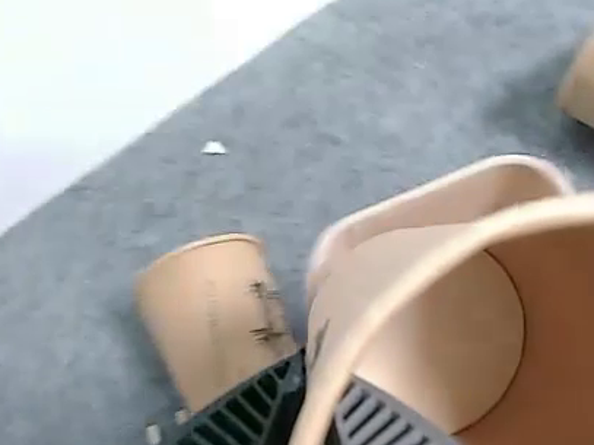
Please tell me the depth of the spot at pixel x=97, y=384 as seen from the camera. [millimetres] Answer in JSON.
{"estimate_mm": 378}
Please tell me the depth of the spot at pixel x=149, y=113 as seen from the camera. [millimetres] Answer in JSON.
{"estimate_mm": 440}
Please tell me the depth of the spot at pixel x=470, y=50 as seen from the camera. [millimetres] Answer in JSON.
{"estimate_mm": 397}
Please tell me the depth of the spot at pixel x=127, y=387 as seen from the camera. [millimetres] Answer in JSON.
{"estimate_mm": 371}
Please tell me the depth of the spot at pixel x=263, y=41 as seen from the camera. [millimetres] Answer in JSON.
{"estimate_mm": 445}
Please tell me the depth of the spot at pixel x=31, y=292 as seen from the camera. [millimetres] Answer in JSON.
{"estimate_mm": 422}
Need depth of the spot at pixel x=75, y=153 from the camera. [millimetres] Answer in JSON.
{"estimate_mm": 436}
